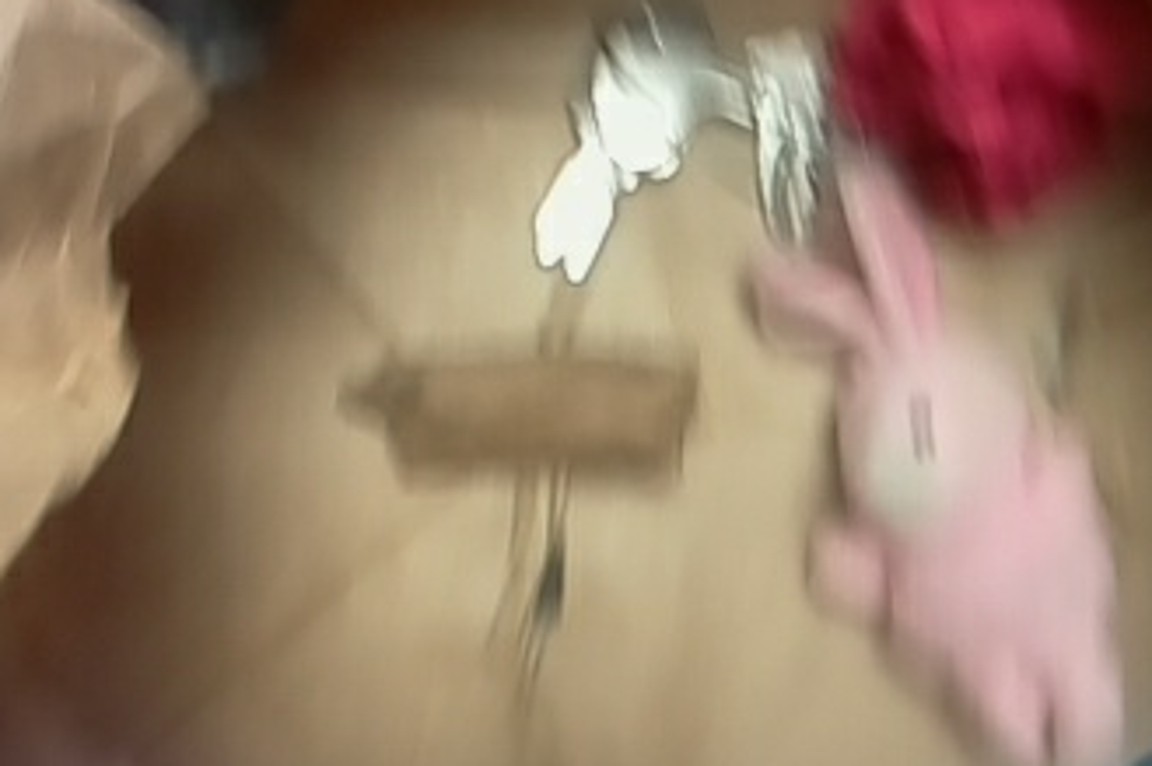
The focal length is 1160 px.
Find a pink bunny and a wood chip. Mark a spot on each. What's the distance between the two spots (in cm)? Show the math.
Pink bunny: pixel (968, 491), depth ≈ 21.3 cm
Wood chip: pixel (537, 410), depth ≈ 22.7 cm
Offset across the image ≈ 8.2 cm
Depth offset = 22.7 - 21.3 = 1.4 cm
Straight-line distance = sqrt(offset across the image^2 + depth offset^2) = sqrt(8.2^2 + 1.4^2) = 8.3 cm
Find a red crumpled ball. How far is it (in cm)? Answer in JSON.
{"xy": [999, 61], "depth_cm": 20.5}
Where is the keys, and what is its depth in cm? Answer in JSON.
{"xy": [649, 120], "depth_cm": 23.0}
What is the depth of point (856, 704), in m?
0.229
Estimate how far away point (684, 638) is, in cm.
22.9
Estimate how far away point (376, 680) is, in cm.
22.4
